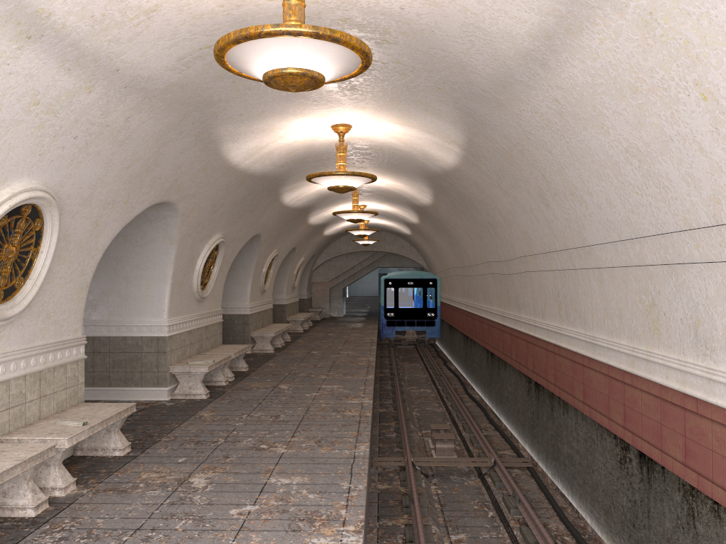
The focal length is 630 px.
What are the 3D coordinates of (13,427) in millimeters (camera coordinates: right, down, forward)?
(-3102, 1380, 5574)

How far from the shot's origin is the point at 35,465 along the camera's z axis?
482cm

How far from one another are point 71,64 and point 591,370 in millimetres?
5817

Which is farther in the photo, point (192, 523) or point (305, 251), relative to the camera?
point (305, 251)

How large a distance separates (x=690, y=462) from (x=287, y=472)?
346 cm

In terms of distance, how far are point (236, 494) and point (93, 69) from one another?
3.63m

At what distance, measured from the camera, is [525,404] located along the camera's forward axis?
10.5m

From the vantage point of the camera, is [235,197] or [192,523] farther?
[235,197]

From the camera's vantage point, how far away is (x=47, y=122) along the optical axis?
4864 millimetres

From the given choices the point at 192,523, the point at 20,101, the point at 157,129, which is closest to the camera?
the point at 20,101

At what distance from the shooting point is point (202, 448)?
6.86m

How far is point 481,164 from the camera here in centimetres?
828

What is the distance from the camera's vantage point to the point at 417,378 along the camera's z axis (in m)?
18.8

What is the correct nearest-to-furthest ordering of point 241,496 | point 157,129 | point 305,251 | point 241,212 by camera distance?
point 241,496, point 157,129, point 241,212, point 305,251

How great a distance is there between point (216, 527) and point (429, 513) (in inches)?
146

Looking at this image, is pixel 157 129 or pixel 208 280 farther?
pixel 208 280

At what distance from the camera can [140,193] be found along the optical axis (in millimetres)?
7217

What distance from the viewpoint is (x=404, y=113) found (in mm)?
7817

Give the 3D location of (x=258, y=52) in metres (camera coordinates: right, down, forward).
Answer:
(-0.62, -1.31, 3.75)

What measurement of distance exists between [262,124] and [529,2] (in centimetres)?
463

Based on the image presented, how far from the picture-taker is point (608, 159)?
5.01 m

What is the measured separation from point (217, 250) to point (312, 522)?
7490 mm

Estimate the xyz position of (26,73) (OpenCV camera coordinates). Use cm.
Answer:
(-228, -135, 426)
